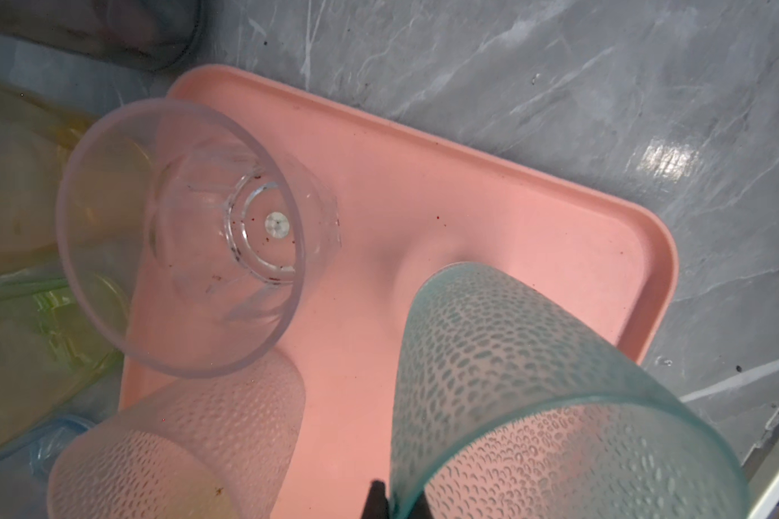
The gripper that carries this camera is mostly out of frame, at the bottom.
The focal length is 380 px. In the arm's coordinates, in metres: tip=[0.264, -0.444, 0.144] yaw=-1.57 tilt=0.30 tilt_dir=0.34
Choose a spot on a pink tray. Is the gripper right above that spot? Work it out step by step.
Pink tray: at (438, 205)
Spot straight below the gripper: (421, 340)
Gap right in the picture ≈ 0.008 m
Gap up in the picture ≈ 0.070 m
Picture right, in the arm's axes = (cos(yaw), sin(yaw)) = (cos(-1.57), sin(-1.57)) = (0.001, -1.000)
Picture up, in the arm's axes = (-sin(yaw), cos(yaw)) = (1.000, 0.001)
Move = gap right × picture right + gap up × picture up = 0.008 × (0.001, -1.000) + 0.070 × (1.000, 0.001) = (0.070, -0.008) m
New position = tip + move = (0.264, -0.444) + (0.070, -0.008) = (0.334, -0.452) m
Length of the move = √(0.070² + (-0.008)²) = 0.070 m
Lined up (within 0.02 m)? 0.070 ≥ 0.02, so no
